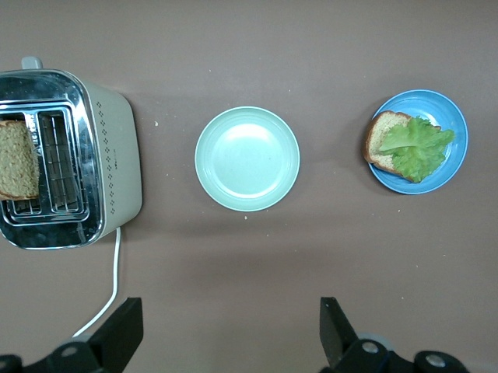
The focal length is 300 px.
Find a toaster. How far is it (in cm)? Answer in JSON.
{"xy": [80, 123], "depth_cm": 40.2}
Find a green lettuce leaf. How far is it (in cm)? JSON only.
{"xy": [415, 145], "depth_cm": 53.5}
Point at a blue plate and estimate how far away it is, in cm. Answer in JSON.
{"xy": [426, 104], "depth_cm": 57.3}
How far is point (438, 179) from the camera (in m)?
0.58
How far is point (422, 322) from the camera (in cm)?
64.8
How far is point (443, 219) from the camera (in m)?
0.61
